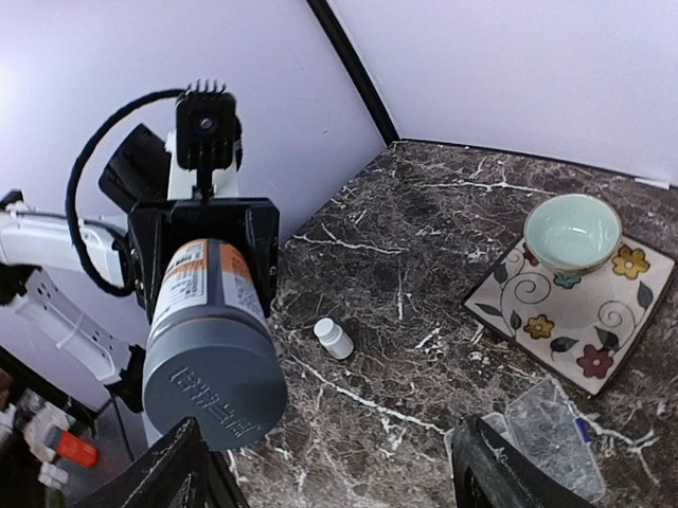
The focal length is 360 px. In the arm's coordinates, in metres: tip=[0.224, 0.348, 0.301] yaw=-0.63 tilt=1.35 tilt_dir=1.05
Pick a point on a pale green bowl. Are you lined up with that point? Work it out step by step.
Pale green bowl: pixel (573, 230)
Spot straight below the gripper: below the image
Error right in the image ≈ 0.213 m
Error up in the image ≈ 0.271 m
Image right, in the arm's axes = (cos(yaw), sin(yaw)) = (cos(-0.63), sin(-0.63)) = (0.808, -0.589)
Image up, in the arm's axes = (-sin(yaw), cos(yaw)) = (0.589, 0.808)
Move = error right · image right + error up · image up = 0.213 · (0.808, -0.589) + 0.271 · (0.589, 0.808) = (0.332, 0.094) m
Goal = tip + move = (0.224, 0.348) + (0.332, 0.094) = (0.556, 0.442) m
Length of the move = √(0.332² + 0.094²) = 0.345 m
Lined up (within 0.02 m)? 0.345 ≥ 0.02, so no
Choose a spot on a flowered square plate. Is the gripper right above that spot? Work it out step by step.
Flowered square plate: pixel (580, 325)
Spot straight below the gripper: below the image
Error right in the image ≈ 0.169 m
Error up in the image ≈ 0.165 m
Image right, in the arm's axes = (cos(yaw), sin(yaw)) = (cos(-0.63), sin(-0.63)) = (0.808, -0.589)
Image up, in the arm's axes = (-sin(yaw), cos(yaw)) = (0.589, 0.808)
Move = error right · image right + error up · image up = 0.169 · (0.808, -0.589) + 0.165 · (0.589, 0.808) = (0.234, 0.034) m
Goal = tip + move = (0.224, 0.348) + (0.234, 0.034) = (0.458, 0.382) m
Length of the move = √(0.234² + 0.034²) = 0.236 m
Lined up (within 0.02 m)? 0.236 ≥ 0.02, so no
